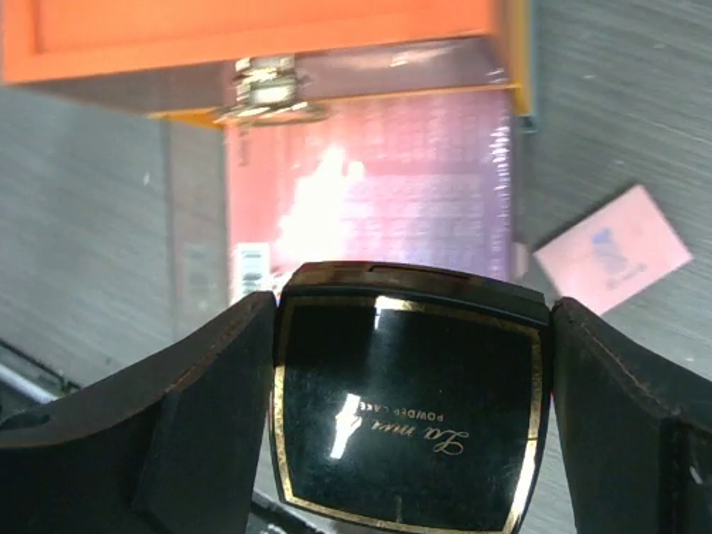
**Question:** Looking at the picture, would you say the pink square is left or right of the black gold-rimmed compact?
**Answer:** right

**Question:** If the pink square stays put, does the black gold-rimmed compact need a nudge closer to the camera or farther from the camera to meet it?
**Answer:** farther

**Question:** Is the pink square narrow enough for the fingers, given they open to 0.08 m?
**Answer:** yes

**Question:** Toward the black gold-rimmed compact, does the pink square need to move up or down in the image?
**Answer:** down

